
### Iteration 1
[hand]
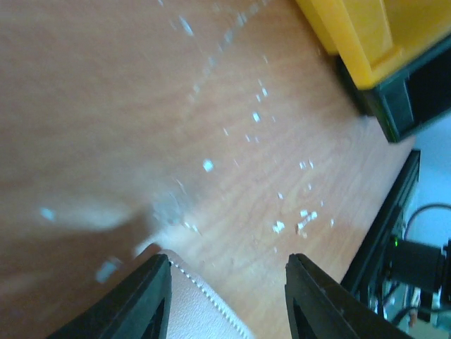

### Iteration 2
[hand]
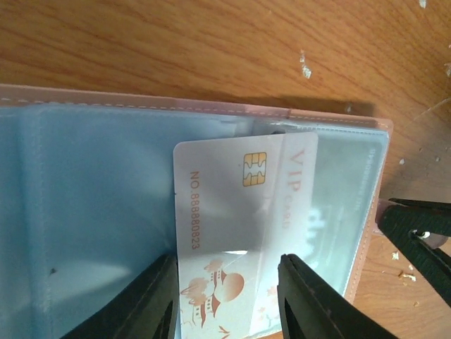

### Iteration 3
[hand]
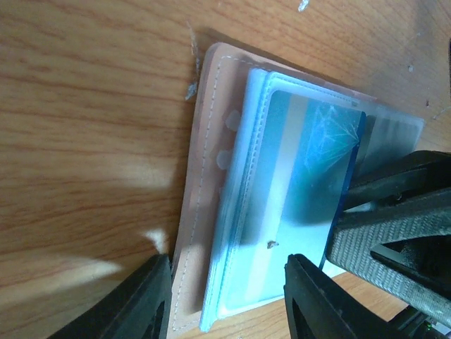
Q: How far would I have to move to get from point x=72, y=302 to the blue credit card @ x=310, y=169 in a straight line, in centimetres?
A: 9.2
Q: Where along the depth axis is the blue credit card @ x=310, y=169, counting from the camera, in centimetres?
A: 10.8
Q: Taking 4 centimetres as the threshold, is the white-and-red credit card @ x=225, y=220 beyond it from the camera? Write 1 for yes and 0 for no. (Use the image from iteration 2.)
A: 1
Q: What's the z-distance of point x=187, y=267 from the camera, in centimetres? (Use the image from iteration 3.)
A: 9.9
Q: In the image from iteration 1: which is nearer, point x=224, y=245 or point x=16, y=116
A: point x=16, y=116
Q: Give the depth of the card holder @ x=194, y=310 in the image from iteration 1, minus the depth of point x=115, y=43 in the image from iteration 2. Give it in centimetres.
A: 3.6
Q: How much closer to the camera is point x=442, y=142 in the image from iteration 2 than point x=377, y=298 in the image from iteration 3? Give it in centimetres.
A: 10.0
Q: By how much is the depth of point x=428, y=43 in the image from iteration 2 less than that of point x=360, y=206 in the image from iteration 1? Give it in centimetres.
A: 16.8
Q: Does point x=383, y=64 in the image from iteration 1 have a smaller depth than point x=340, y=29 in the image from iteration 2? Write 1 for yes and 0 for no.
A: 0
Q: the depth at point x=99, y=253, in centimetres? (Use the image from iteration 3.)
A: 8.1
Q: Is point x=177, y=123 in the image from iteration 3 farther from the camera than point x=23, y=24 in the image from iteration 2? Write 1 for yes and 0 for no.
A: 1
